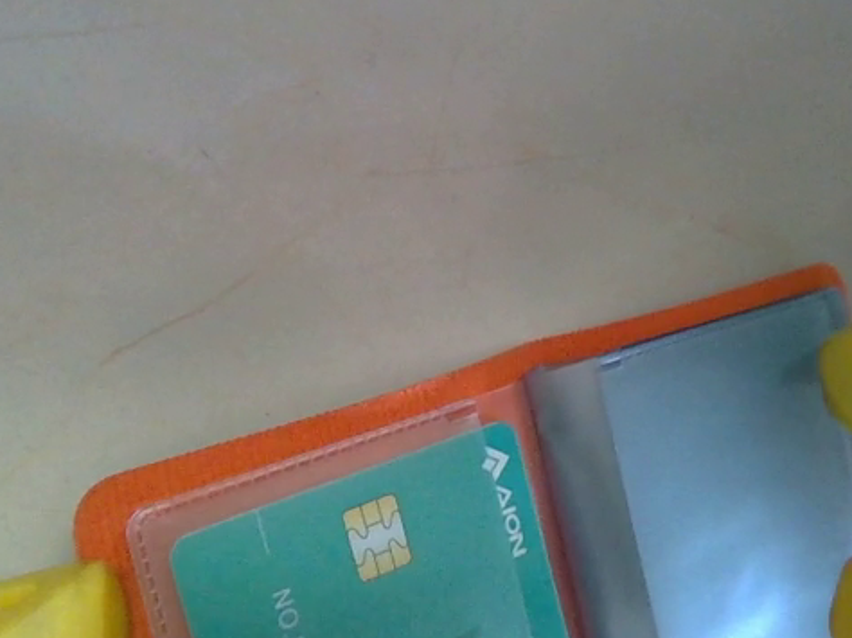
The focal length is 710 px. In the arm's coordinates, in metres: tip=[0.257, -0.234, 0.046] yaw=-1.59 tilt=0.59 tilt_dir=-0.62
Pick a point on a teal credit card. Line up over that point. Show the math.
Teal credit card: pixel (358, 608)
Where the gripper would land: (442, 565)
Error right in the image ≈ -0.014 m
Error up in the image ≈ -0.004 m
Image right, in the arm's axes = (cos(yaw), sin(yaw)) = (cos(-1.59), sin(-1.59)) = (-0.019, -1.000)
Image up, in the arm's axes = (-sin(yaw), cos(yaw)) = (1.000, -0.019)
Move = error right × image right + error up × image up = -0.014 × (-0.019, -1.000) + (-0.004) × (1.000, -0.019) = (-0.004, 0.014) m
New position = tip + move = (0.257, -0.234) + (-0.004, 0.014) = (0.253, -0.220) m
Distance to move = √((-0.004)² + 0.014²) = 0.015 m
Lined up before the move (within 0.02 m)? 0.015 < 0.02, so yes
